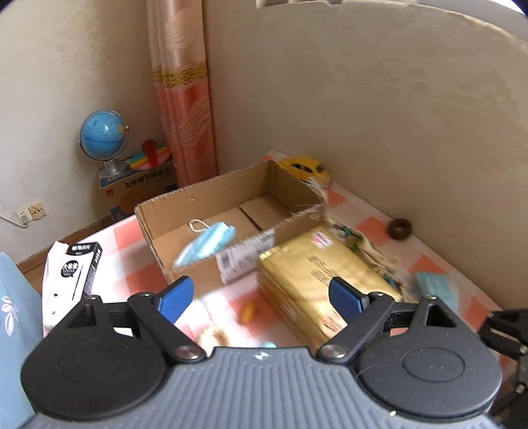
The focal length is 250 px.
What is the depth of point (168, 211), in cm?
33.9
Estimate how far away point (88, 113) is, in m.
0.811
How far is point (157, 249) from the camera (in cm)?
33.4
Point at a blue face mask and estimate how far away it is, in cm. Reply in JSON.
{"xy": [213, 237], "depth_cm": 29.8}
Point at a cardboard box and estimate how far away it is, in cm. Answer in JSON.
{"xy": [268, 206], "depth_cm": 40.7}
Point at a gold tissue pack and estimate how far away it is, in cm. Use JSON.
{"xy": [296, 271], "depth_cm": 24.1}
